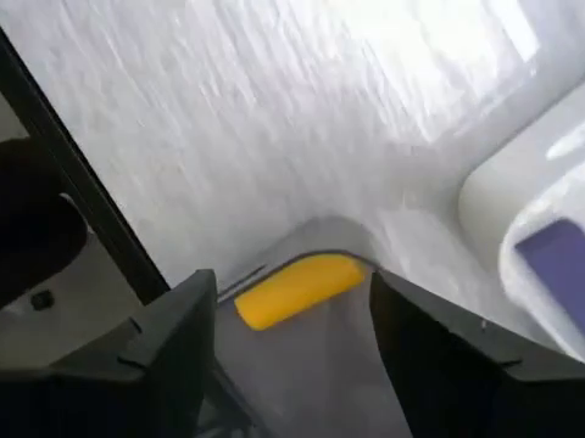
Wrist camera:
closer one? the surface at 365,393 / the surface at 53,329
the surface at 365,393
What distance separates the surface at 568,66 from the surface at 395,250?
approx. 11.1 centimeters
From where this photo was taken, how far away is the surface at 395,250?
approx. 20.9 centimeters
Quick one: depth of the surface at 579,274?
approx. 18.4 centimeters
